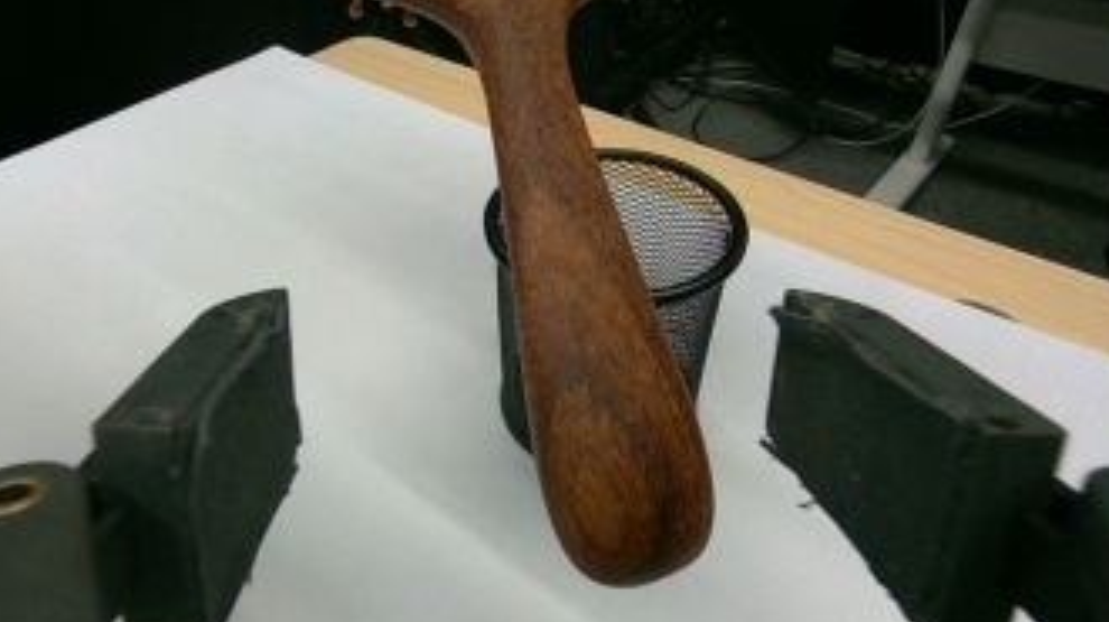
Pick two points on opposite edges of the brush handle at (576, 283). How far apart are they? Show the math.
Real size: about 9.9 cm
Edges: (511, 19), (651, 580)
Size in pixels = sqrt((651 - 511)^2 + (580 - 19)^2) = 578 px
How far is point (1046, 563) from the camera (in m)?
0.06
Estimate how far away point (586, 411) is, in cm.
11.5
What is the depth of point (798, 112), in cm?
175.7
